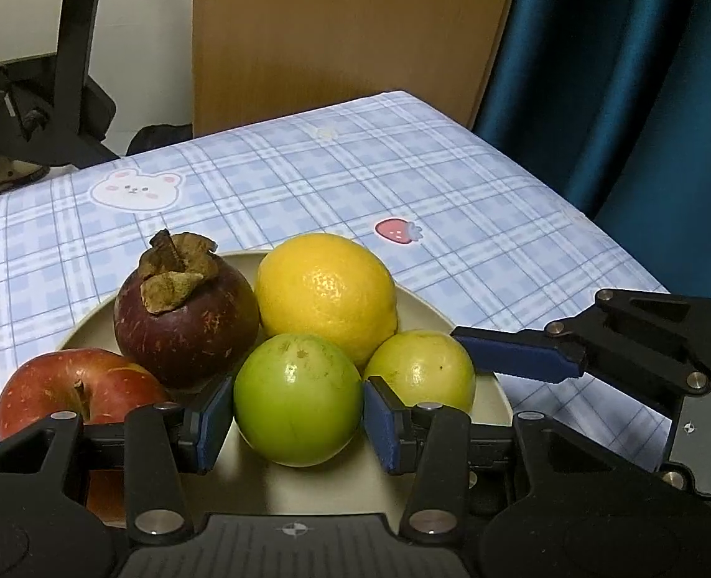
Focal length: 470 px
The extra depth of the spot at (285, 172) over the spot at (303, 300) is 14.3 cm.
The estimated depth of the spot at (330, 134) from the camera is 36.8 cm.
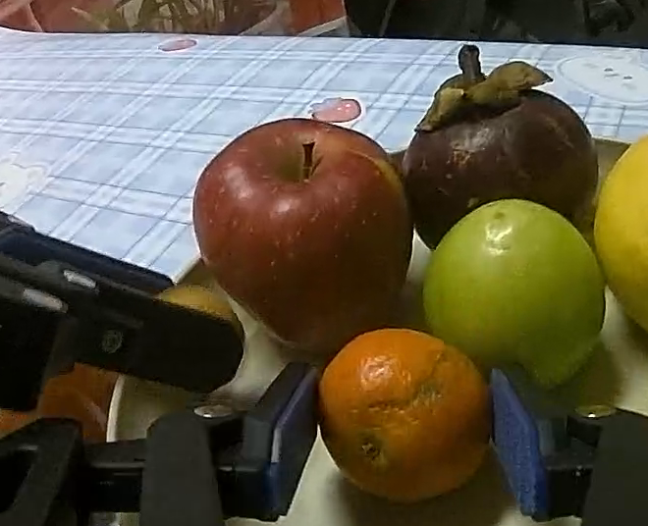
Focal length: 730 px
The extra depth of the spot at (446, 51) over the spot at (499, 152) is 18.9 cm.
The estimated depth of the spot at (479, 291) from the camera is 16.3 cm.
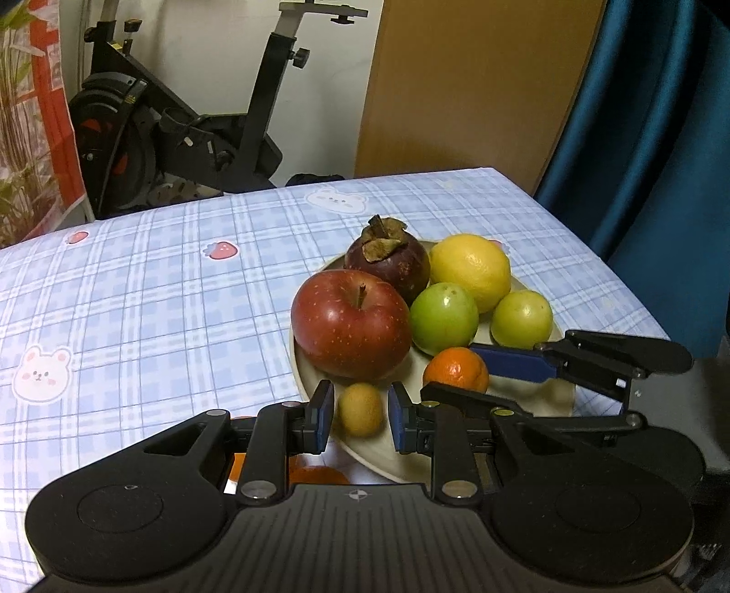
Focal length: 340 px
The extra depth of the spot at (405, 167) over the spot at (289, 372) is 30.8 cm.
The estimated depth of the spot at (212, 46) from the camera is 79.9 cm.
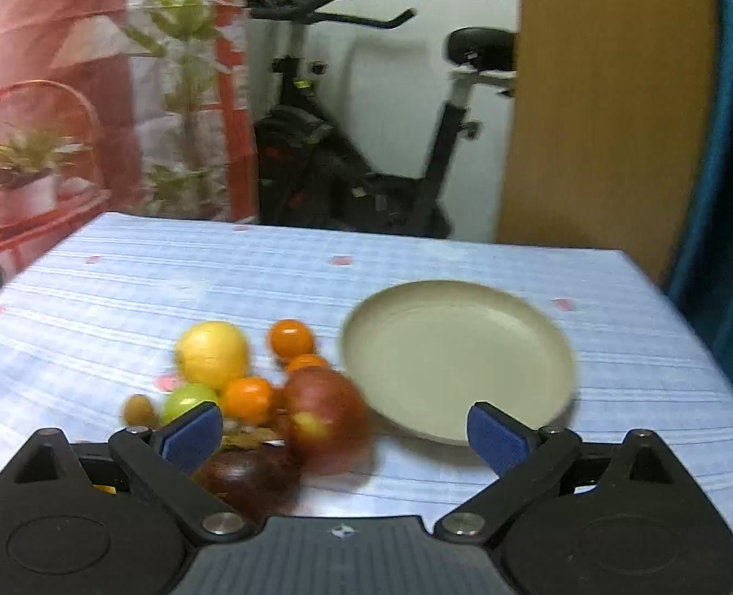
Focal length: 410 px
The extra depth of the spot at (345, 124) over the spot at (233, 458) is 126.1 cm.
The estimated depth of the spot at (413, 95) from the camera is 126.5 cm.
